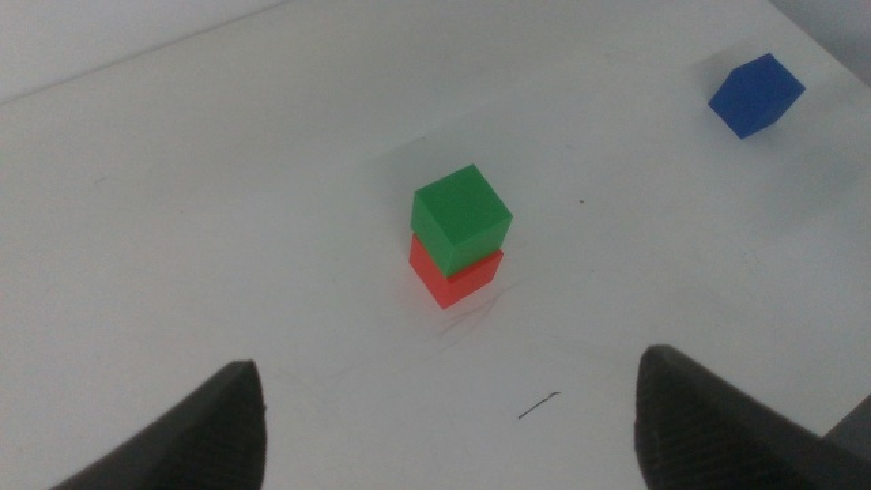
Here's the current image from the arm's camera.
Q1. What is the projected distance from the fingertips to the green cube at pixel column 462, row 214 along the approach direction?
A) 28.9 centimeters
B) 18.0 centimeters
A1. A) 28.9 centimeters

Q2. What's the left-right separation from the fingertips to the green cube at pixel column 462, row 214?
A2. 1.4 centimeters right

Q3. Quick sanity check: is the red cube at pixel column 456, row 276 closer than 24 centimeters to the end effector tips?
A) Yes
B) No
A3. B) No

